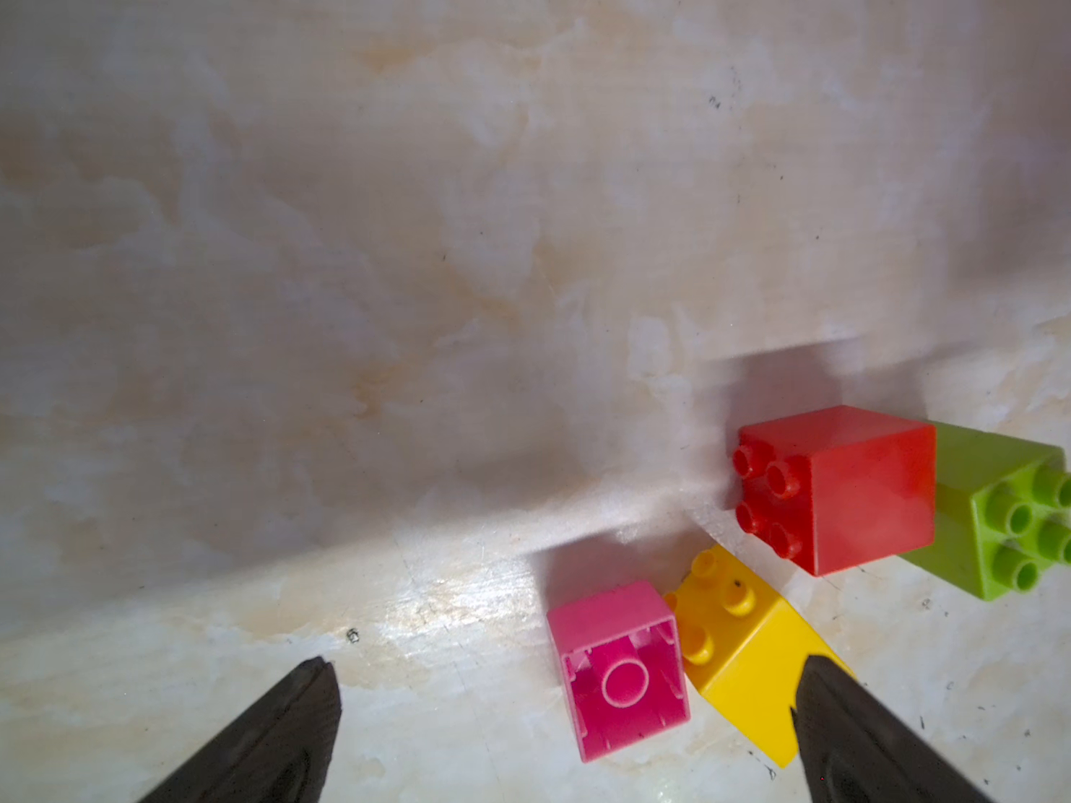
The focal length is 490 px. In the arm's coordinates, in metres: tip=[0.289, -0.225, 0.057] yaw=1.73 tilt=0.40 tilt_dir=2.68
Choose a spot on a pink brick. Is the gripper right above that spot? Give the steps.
Pink brick: pixel (614, 633)
Where the gripper would land: (520, 576)
Gap right in the image ≈ 0.020 m
Gap up in the image ≈ -0.006 m
Image right, in the arm's axes = (cos(yaw), sin(yaw)) = (cos(1.73), sin(1.73)) = (-0.159, 0.987)
Image up, in the arm's axes = (-sin(yaw), cos(yaw)) = (-0.987, -0.159)
Move = gap right * image right + gap up * image up = 0.020 * (-0.159, 0.987) + (-0.006) * (-0.987, -0.159) = (0.003, 0.021) m
Target = tip + move = (0.289, -0.225) + (0.003, 0.021) = (0.292, -0.204) m
Length of the move = sqrt(0.003^2 + 0.021^2) = 0.021 m
Lined up (within 0.02 m)? 0.021 >= 0.02, so no
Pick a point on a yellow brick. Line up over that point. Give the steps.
Yellow brick: pixel (749, 642)
Where the gripper would land: (520, 576)
Gap right in the image ≈ 0.054 m
Gap up in the image ≈ -0.009 m
Image right, in the arm's axes = (cos(yaw), sin(yaw)) = (cos(1.73), sin(1.73)) = (-0.159, 0.987)
Image up, in the arm's axes = (-sin(yaw), cos(yaw)) = (-0.987, -0.159)
Move = gap right * image right + gap up * image up = 0.054 * (-0.159, 0.987) + (-0.009) * (-0.987, -0.159) = (0.000, 0.055) m
Target = tip + move = (0.289, -0.225) + (0.000, 0.055) = (0.289, -0.170) m
Length of the move = sqrt(0.000^2 + 0.055^2) = 0.055 m
Already lined up (within 0.02 m)? 0.055 >= 0.02, so no
